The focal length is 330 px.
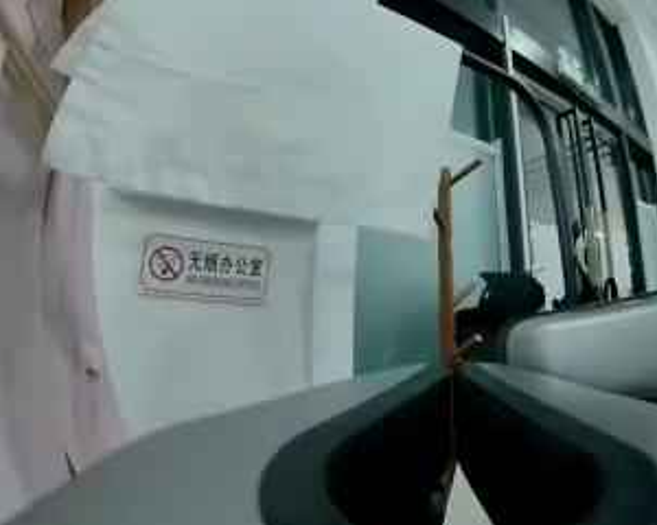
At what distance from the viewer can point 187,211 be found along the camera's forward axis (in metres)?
0.674

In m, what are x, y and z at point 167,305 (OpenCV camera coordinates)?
(-0.311, 0.086, 0.669)

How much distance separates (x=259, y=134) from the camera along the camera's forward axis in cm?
30.0

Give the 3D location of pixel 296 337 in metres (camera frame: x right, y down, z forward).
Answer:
(-0.070, 0.160, 0.742)

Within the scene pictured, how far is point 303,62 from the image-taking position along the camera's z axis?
31.2cm

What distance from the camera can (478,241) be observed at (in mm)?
1388

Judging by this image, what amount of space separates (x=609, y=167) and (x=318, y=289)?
2.710 meters

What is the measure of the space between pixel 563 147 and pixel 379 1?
1528 mm

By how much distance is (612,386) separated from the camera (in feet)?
0.239

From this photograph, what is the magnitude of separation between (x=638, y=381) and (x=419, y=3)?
181.5cm

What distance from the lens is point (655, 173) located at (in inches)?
91.32

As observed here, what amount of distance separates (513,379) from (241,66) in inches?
13.14

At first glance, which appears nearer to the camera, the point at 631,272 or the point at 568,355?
the point at 568,355

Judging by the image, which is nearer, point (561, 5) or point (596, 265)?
point (596, 265)

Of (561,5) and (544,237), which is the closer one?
(544,237)

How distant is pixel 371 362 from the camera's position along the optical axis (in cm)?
116.7

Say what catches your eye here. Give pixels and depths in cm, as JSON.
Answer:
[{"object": "white garment cover", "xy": [259, 62], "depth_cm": 30.0}]

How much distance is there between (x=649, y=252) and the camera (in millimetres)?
2128
